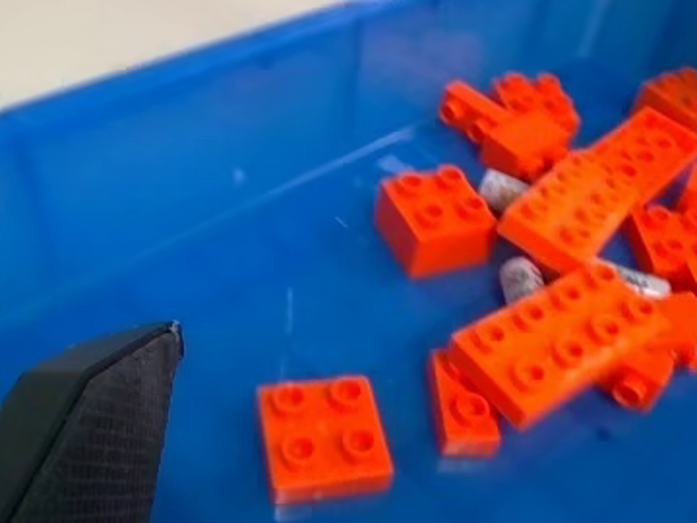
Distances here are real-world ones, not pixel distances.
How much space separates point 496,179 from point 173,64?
12.3cm

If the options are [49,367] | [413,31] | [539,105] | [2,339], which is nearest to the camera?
[49,367]

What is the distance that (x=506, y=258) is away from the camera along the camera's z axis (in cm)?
26.7

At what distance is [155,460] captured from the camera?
0.092 metres

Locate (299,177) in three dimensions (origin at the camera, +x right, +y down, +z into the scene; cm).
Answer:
(-1.8, -3.0, 28.0)

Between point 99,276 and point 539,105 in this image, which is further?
point 539,105

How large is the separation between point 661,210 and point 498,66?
0.329ft

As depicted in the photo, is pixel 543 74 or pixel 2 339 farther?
pixel 543 74

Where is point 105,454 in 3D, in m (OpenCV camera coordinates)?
(-0.024, 0.019, 0.076)

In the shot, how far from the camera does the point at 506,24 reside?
1.061ft

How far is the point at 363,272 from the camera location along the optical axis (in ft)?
0.835

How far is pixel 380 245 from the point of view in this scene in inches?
10.43

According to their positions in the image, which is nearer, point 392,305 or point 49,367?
point 49,367

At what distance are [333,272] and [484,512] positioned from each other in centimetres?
9.4

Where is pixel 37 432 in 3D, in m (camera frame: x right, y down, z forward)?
(-0.028, 0.015, 0.068)

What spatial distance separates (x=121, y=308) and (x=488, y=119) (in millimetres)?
163

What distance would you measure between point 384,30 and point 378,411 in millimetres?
136

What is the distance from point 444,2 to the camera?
28.5 cm

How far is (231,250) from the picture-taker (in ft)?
0.828

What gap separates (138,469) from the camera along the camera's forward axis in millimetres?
86

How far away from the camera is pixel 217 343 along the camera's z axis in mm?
224

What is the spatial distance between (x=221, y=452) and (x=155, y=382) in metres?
0.111

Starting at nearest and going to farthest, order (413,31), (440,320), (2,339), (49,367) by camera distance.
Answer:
(49,367) → (2,339) → (440,320) → (413,31)
